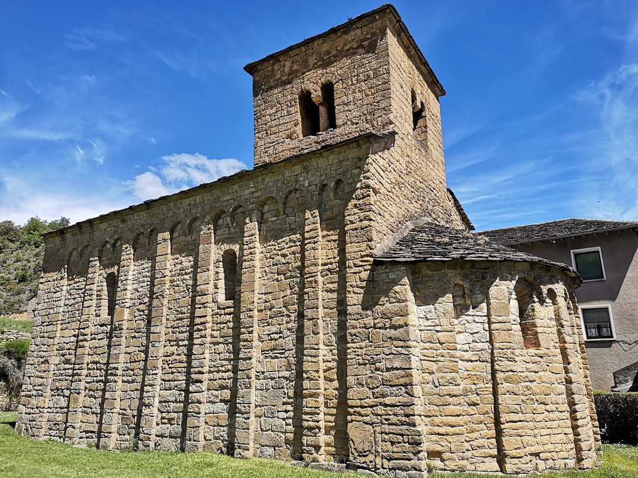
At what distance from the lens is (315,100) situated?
11.7m

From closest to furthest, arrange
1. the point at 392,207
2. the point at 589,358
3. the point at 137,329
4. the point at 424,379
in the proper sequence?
the point at 424,379 < the point at 392,207 < the point at 137,329 < the point at 589,358

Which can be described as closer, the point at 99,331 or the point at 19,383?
the point at 99,331

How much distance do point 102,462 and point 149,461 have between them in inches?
44.6

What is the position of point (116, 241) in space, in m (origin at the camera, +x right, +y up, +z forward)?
(-6.00, -0.06, 13.33)

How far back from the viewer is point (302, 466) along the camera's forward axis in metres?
8.04

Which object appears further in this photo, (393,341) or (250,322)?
(250,322)

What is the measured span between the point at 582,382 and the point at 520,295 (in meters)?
2.08

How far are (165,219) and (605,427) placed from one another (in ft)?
43.4

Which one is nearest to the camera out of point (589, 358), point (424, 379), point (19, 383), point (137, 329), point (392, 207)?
point (424, 379)

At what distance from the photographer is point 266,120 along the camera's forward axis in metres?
12.3

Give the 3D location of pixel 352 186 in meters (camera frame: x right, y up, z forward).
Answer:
(0.68, 1.05, 8.96)

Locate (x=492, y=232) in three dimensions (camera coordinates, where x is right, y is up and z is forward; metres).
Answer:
(8.03, 0.29, 20.73)

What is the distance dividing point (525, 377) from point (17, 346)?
2345 centimetres

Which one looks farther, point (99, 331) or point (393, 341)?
point (99, 331)

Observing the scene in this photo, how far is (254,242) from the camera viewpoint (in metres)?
10.1

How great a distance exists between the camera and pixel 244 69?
42.7 feet

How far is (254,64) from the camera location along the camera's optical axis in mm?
12852

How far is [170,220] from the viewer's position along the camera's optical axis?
12.0m

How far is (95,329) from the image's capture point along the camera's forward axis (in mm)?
12820

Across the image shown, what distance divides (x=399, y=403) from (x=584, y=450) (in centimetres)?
354

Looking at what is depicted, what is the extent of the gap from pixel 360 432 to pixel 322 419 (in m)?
0.82

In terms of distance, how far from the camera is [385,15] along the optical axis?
11.0m
